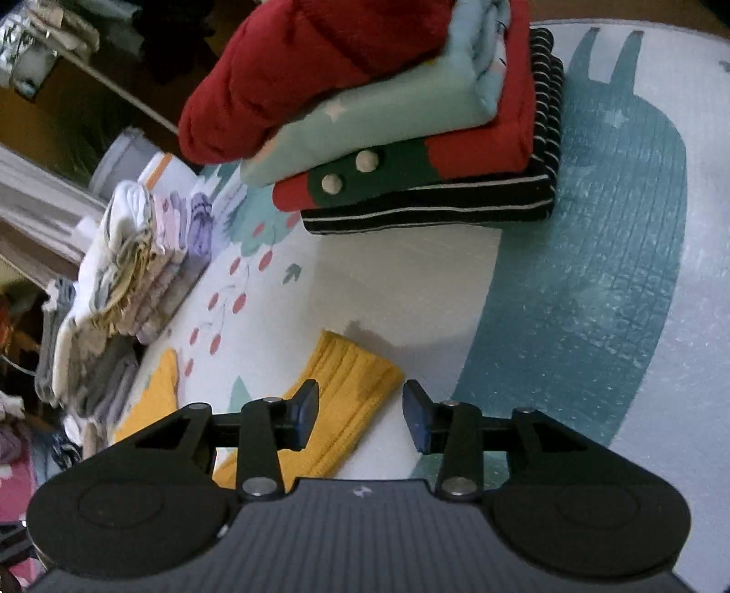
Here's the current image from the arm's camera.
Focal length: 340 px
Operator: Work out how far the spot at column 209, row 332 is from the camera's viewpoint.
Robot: Somewhere near 351 mm.
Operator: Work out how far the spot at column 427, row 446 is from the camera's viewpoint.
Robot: Somewhere near 90 mm.
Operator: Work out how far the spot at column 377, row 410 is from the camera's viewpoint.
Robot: Somewhere near 156 mm.
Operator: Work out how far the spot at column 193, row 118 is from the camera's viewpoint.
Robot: Somewhere near 166 mm.
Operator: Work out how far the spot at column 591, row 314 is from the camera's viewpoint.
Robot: Somewhere near 109 mm.
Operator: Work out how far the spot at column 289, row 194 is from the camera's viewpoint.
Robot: Somewhere near 218 mm.
